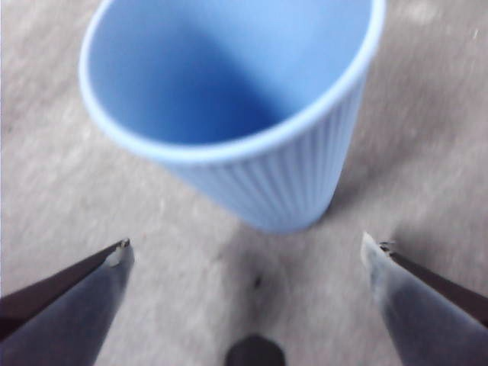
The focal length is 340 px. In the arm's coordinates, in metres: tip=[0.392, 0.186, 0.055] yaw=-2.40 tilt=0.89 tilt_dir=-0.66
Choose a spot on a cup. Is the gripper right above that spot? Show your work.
Cup: at (252, 114)
Spot straight below the gripper: (249, 248)
Error right in the image ≈ 0.000 m
Error up in the image ≈ 0.069 m
Image right, in the arm's axes = (cos(yaw), sin(yaw)) = (cos(-2.40), sin(-2.40)) = (-0.737, -0.675)
Image up, in the arm's axes = (-sin(yaw), cos(yaw)) = (0.675, -0.737)
Move = error right × image right + error up × image up = 0.000 × (-0.737, -0.675) + 0.069 × (0.675, -0.737) = (0.047, -0.051) m
Target = tip + move = (0.392, 0.186) + (0.047, -0.051) = (0.439, 0.135) m
Distance to move = √(0.047² + (-0.051)²) = 0.069 m
Lined up (within 0.02 m)? 0.069 ≥ 0.02, so no
